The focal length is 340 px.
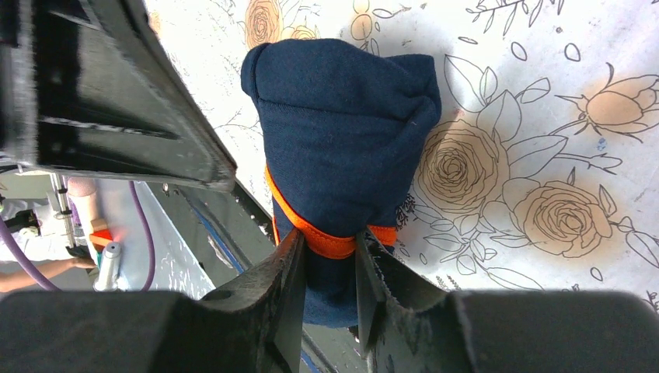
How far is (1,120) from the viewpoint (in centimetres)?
12.3

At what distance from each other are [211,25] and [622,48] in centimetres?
24.4

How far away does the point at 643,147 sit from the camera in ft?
0.315

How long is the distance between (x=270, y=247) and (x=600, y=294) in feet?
0.769

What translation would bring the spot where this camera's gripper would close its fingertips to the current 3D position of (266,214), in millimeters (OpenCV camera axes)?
(-48, -1, 99)

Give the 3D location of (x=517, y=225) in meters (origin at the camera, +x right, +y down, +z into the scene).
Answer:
(0.069, 0.013, 0.125)

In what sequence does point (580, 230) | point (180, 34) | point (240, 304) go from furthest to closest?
point (180, 34)
point (580, 230)
point (240, 304)

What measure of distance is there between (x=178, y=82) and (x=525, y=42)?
0.467 feet

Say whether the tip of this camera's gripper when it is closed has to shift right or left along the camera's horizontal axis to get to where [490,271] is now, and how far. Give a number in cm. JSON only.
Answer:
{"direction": "right", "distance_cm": 6.5}

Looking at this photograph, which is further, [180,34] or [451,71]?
[180,34]

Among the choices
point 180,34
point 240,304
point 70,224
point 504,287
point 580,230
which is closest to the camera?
point 240,304

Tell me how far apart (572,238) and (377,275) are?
0.246 ft

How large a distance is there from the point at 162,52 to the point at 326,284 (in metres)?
0.127

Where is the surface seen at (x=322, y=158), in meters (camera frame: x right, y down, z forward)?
(-0.004, -0.011, 0.119)

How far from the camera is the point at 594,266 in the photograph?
0.111m

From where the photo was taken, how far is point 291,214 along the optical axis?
0.431 feet

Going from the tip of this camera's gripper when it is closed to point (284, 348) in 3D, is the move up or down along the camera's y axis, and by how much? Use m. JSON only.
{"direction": "down", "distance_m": 0.019}

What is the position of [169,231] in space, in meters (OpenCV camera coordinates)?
(-0.202, 0.051, 0.412)

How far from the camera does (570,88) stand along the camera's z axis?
105mm

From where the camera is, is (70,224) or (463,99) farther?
(70,224)

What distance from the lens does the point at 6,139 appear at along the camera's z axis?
0.414 feet

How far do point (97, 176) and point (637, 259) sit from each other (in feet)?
0.666

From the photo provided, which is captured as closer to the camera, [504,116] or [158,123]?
[504,116]

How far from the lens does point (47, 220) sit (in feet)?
4.108

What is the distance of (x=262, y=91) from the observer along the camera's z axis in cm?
12.4

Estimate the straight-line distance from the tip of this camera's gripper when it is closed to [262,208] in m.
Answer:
0.115

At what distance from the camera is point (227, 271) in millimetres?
311
